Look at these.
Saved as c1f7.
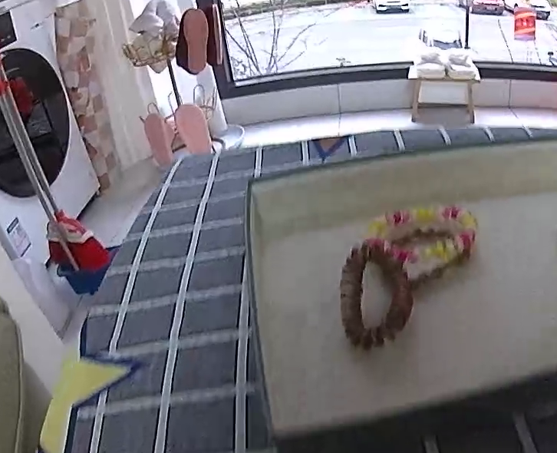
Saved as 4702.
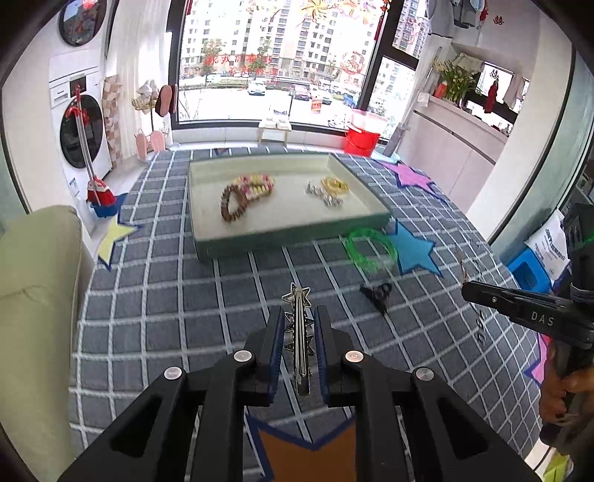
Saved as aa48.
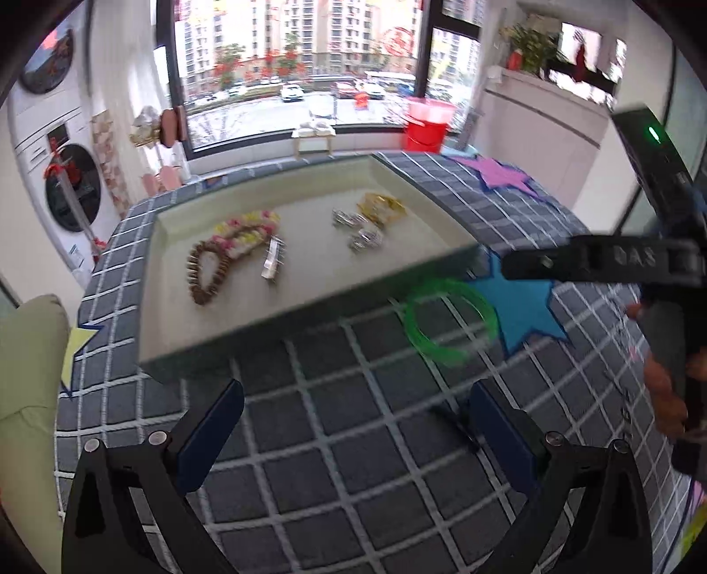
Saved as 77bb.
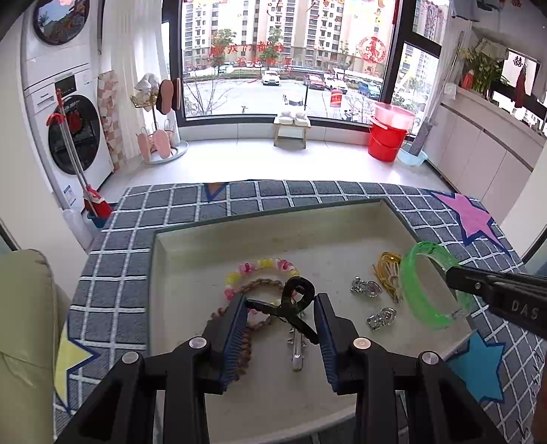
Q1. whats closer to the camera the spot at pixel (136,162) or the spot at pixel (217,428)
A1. The spot at pixel (217,428)

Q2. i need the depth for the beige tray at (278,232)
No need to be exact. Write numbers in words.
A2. Twenty-six centimetres

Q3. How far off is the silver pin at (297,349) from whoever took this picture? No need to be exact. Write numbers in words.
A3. Seventeen centimetres

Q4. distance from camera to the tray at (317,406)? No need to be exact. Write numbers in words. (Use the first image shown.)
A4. Twenty-one centimetres

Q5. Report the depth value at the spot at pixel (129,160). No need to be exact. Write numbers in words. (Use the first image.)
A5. One hundred ninety-eight centimetres

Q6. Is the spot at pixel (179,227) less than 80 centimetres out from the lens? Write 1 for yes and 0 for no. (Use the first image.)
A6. 1

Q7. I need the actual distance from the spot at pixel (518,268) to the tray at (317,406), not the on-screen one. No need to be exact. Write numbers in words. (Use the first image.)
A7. Fifteen centimetres

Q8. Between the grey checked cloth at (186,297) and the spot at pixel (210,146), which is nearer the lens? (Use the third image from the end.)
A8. The grey checked cloth at (186,297)

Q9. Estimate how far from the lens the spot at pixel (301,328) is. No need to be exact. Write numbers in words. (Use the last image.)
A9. Eleven centimetres

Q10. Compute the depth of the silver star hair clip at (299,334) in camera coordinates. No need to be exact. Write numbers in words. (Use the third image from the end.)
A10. Eleven centimetres

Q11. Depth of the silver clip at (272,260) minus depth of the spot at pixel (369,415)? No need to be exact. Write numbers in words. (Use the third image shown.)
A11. Seven centimetres

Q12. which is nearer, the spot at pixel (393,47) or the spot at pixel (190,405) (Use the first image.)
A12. The spot at pixel (190,405)

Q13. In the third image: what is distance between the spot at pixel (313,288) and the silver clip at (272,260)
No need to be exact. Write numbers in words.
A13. Five centimetres

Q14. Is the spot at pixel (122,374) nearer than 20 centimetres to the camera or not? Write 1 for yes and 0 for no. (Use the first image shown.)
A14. 0

